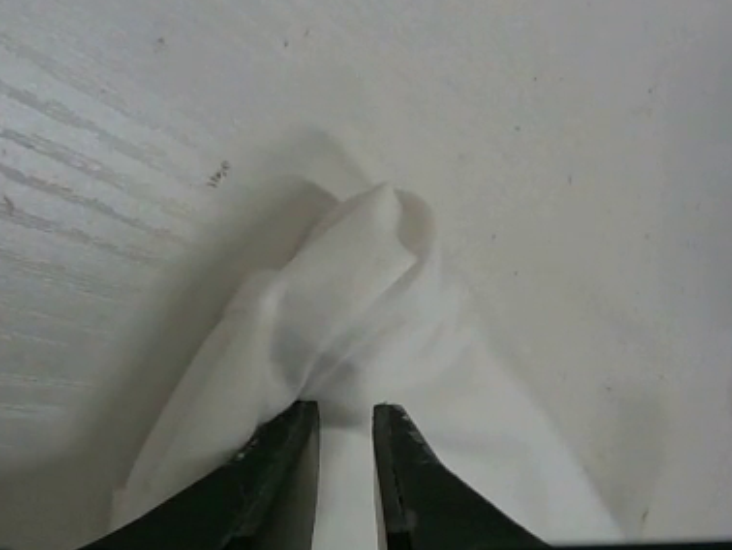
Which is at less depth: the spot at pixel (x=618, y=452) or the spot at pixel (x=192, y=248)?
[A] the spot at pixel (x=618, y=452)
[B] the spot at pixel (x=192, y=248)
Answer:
[B]
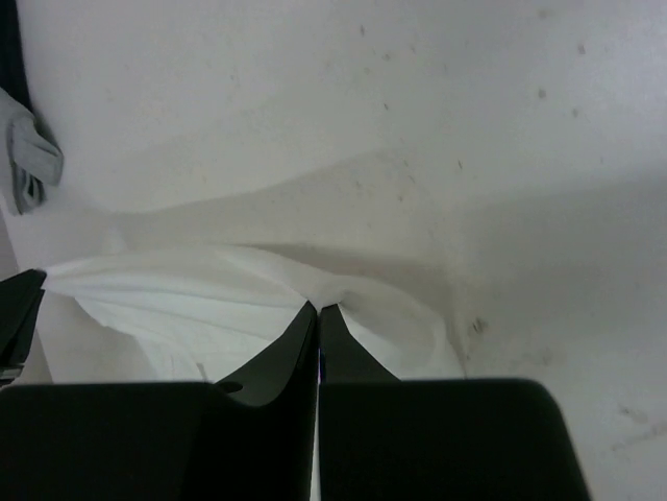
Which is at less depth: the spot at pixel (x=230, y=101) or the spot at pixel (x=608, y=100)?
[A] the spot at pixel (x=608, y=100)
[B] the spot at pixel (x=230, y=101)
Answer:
[A]
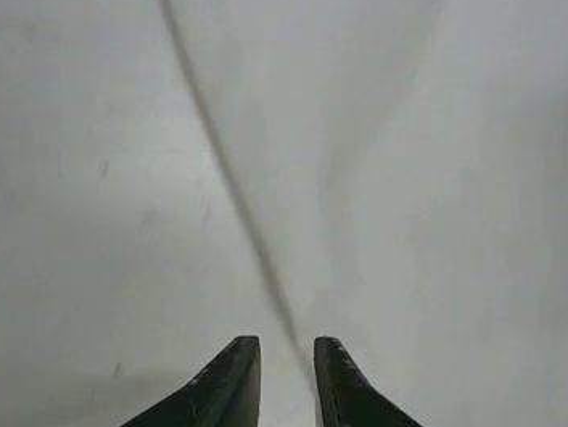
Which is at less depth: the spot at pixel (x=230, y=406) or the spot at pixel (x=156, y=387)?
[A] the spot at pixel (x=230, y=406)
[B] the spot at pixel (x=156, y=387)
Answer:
[A]
